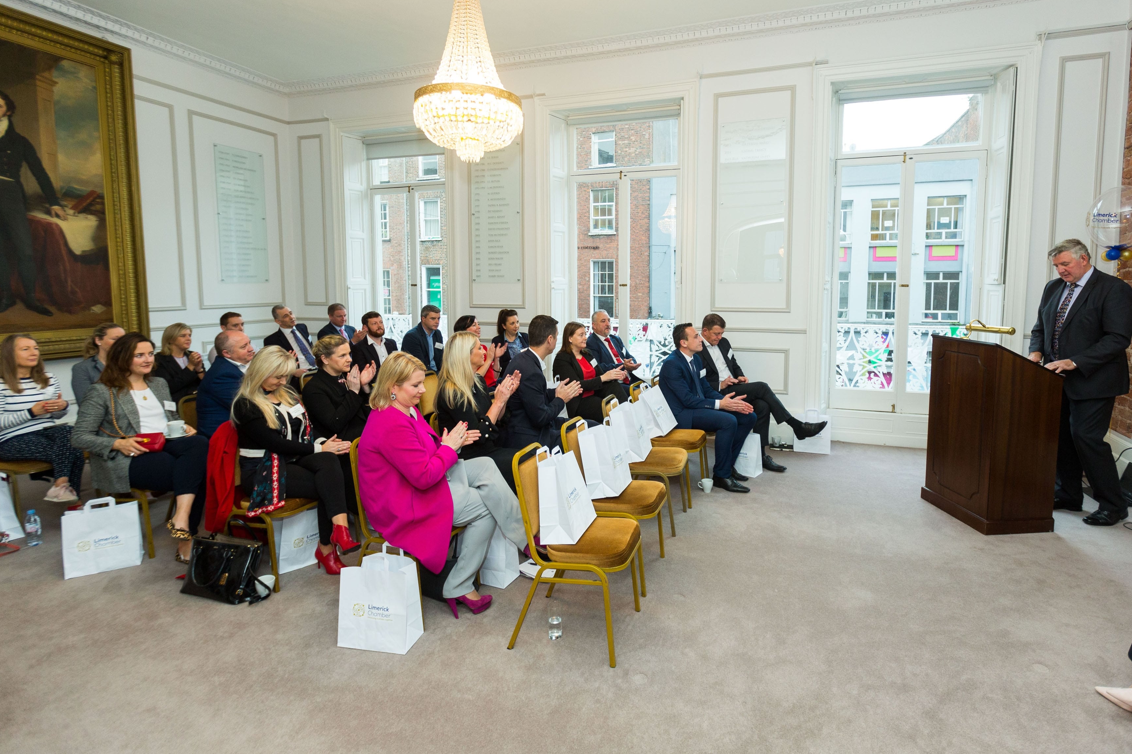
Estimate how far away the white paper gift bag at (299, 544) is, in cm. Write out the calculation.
Opposite edges: (315, 509), (279, 573)
Actual size ≈ 39.2 cm
Size in pixels = √((315 - 279)² + (573 - 509)²) = 73 px
Focal length ≈ 620 px
Distance from the camera = focal length × actual size / size in pixels = 620 × 39.2 / 73 = 332.9 cm
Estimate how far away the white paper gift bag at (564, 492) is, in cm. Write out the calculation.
Opposite edges: (569, 451), (571, 544)
Actual size ≈ 37.7 cm
Size in pixels = √((571 - 569)² + (544 - 451)²) = 93 px
Distance from the camera = focal length × actual size / size in pixels = 620 × 37.7 / 93 = 251.3 cm
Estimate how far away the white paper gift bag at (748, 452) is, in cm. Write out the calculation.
Opposite edges: (749, 432), (752, 477)
Actual size ≈ 35.7 cm
Size in pixels = √((752 - 749)² + (477 - 432)²) = 45 px
Distance from the camera = focal length × actual size / size in pixels = 620 × 35.7 / 45 = 491.9 cm
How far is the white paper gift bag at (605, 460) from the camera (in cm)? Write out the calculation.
Opposite edges: (595, 425), (612, 497)
Actual size ≈ 36.7 cm
Size in pixels = √((612 - 595)² + (497 - 425)²) = 74 px
Distance from the camera = focal length × actual size / size in pixels = 620 × 36.7 / 74 = 307.5 cm
